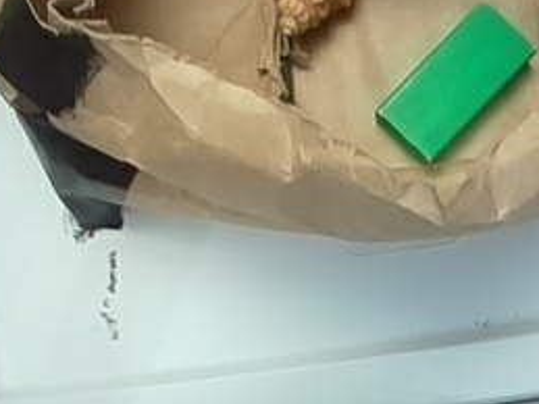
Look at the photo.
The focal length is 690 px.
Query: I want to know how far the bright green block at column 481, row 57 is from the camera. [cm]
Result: 26.5
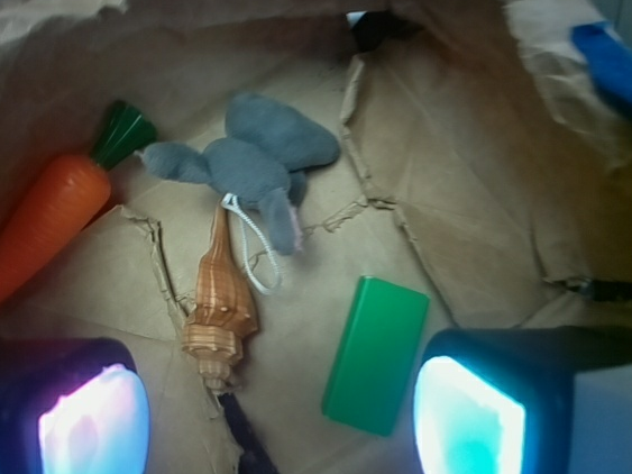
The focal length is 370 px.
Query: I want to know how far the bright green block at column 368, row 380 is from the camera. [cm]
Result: 15.1
